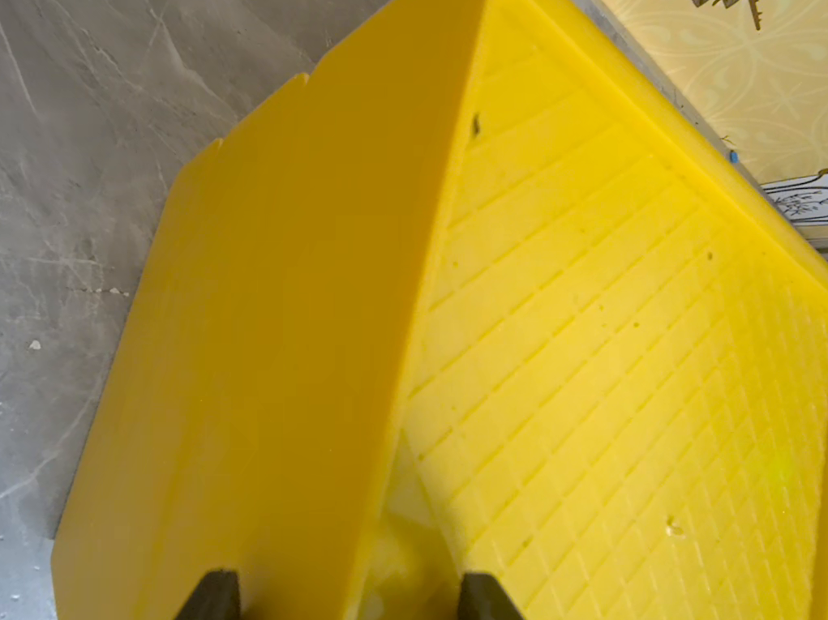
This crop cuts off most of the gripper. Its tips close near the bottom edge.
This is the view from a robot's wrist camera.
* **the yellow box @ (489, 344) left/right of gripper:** right
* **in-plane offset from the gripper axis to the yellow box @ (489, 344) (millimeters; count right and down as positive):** (28, -34)
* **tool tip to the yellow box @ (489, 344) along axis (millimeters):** 26
